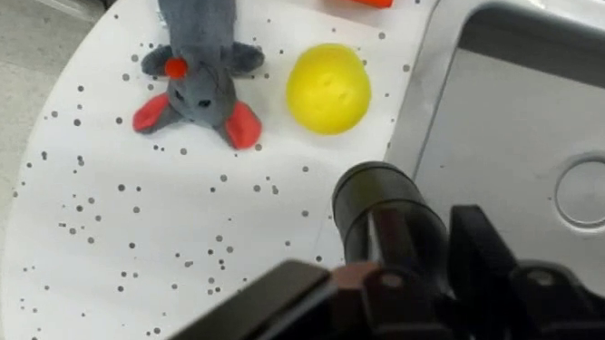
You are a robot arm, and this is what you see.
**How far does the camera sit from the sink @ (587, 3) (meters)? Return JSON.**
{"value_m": 0.277}

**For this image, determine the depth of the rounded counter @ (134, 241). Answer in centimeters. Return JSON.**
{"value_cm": 30.8}

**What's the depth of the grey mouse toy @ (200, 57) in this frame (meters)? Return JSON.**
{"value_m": 0.252}

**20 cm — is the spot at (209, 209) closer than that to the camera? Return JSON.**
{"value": false}

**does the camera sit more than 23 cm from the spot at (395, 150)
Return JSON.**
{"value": true}

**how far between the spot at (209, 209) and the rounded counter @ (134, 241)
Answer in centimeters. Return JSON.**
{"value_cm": 3.8}

